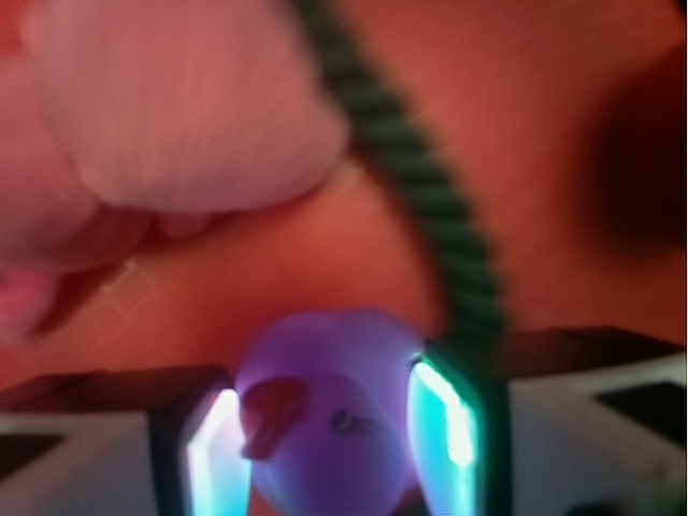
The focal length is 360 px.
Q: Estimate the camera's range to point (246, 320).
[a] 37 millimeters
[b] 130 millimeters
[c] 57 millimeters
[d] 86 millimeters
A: [d] 86 millimeters
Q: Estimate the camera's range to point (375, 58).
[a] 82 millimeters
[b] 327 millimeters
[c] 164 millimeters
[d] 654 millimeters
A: [a] 82 millimeters
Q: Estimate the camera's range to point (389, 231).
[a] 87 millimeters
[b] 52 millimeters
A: [a] 87 millimeters
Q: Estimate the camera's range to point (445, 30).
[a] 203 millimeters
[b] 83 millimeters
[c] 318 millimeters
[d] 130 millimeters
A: [b] 83 millimeters
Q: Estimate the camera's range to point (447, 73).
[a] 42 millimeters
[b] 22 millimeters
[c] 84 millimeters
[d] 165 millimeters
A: [c] 84 millimeters
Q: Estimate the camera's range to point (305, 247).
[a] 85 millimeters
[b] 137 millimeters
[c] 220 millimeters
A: [a] 85 millimeters
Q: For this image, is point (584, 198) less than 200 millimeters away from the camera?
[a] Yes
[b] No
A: [a] Yes
